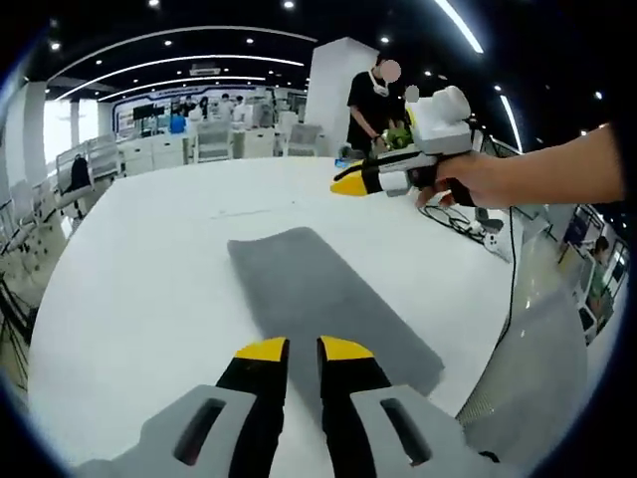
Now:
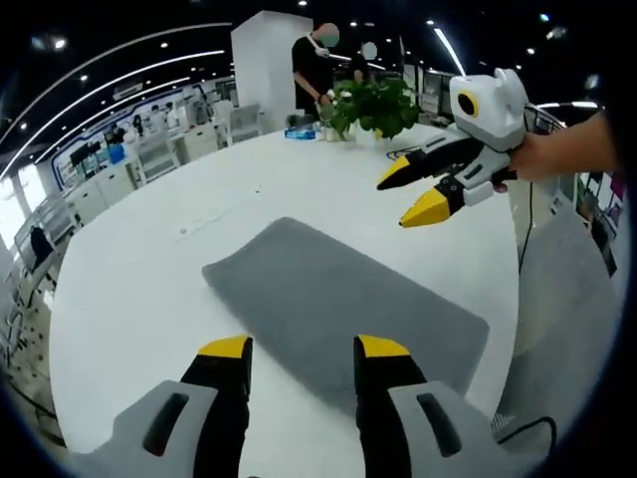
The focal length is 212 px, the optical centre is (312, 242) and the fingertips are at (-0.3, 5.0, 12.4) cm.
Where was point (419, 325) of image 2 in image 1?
[380, 341]
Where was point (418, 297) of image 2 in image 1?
[387, 319]
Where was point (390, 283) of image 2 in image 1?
[368, 302]
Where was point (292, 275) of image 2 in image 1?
[295, 270]
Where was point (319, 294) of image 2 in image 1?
[310, 291]
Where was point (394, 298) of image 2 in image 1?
[368, 314]
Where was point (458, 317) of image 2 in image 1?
[416, 347]
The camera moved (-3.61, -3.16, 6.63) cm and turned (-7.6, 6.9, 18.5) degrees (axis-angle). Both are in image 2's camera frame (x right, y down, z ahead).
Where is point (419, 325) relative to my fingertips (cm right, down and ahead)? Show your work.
In image 1: (380, 341)
Lens distortion: too large to triangulate
Depth by eye ~ 21.8 cm
Right of the camera ~ 13.0 cm
Down from the camera ~ 9.9 cm
Offset = (right, down, depth) - fingertips = (13.0, 9.9, 21.8) - (-0.3, 5.0, 12.4) = (13.3, 4.9, 9.4) cm
Between the fingers? no
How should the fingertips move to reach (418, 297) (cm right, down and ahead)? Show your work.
In image 1: (387, 319)
Lens distortion: large, but it has little effect on this depth
Without the rotation = (387, 319) rotated by (7.6, -6.9, -18.5) degrees = (372, 265)
Disparity in x = 372 - 418 = -46 px
Pixels from centre = 372 - 312 = 60 px
Depth = (focal length * move right - pixels from centre * move ahead) / disparity = (212 * (-3.61) - 60 * 6.63) / (-46) = (-765.32 - 397.8) / (-46) = -1163.12 / (-46) = 25.3 cm
Right of the camera ~ 14.4 cm
Down from the camera ~ 7.3 cm
Offset = (right, down, depth) - fingertips = (14.4, 7.3, 25.3) - (-0.3, 5.0, 12.4) = (14.7, 2.3, 12.9) cm
Between the fingers? no
